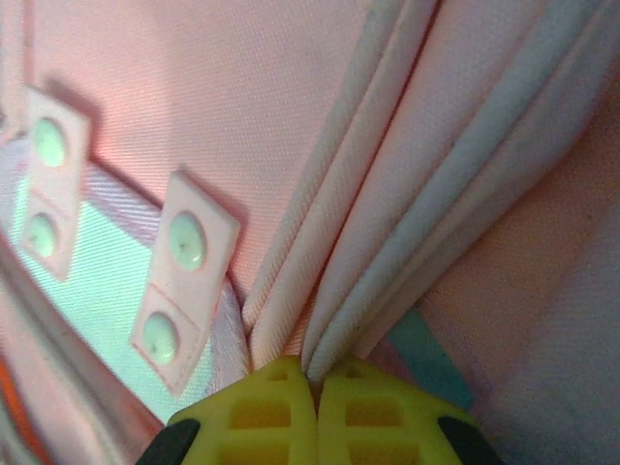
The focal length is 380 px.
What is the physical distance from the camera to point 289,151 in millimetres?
89

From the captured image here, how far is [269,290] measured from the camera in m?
0.09

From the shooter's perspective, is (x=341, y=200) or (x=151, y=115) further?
(x=151, y=115)

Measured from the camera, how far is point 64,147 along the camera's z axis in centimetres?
12.1

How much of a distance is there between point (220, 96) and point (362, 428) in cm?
8.1

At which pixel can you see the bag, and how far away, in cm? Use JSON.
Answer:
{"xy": [194, 97], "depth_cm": 9.9}

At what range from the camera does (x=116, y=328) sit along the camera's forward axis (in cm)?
12.5

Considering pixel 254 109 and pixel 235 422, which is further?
pixel 254 109

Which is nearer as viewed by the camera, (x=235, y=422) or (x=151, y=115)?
(x=235, y=422)

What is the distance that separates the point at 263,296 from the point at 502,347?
53mm

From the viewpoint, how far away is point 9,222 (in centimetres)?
14.0

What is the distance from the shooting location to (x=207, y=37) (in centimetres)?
9.4

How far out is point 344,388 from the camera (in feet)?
0.24

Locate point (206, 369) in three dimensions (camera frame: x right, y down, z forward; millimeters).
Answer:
(-29, 37, 106)

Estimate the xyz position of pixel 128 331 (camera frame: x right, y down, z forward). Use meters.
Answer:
(-0.059, 0.031, 0.122)

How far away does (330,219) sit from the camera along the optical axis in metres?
0.08

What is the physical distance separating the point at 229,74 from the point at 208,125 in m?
0.01
